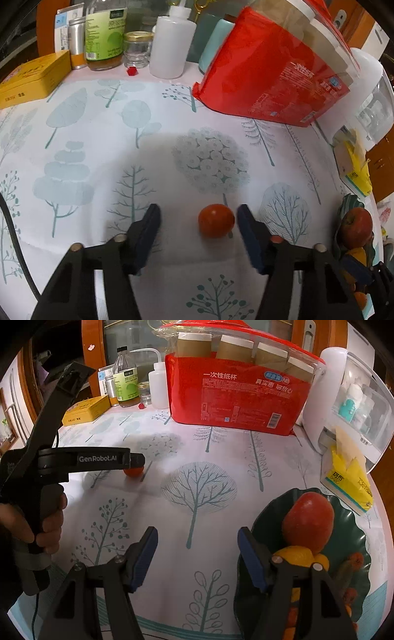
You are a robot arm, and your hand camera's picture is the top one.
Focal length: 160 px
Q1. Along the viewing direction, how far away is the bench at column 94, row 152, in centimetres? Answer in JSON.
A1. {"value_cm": 13.6}

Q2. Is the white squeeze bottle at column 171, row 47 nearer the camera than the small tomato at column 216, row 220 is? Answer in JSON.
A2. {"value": false}

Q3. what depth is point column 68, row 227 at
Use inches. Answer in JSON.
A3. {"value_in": 3.6}

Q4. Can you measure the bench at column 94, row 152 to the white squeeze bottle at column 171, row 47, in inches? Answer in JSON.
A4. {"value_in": 7.3}

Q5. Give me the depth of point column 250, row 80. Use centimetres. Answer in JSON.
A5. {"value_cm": 16.4}

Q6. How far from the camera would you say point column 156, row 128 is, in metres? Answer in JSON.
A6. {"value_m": 0.174}

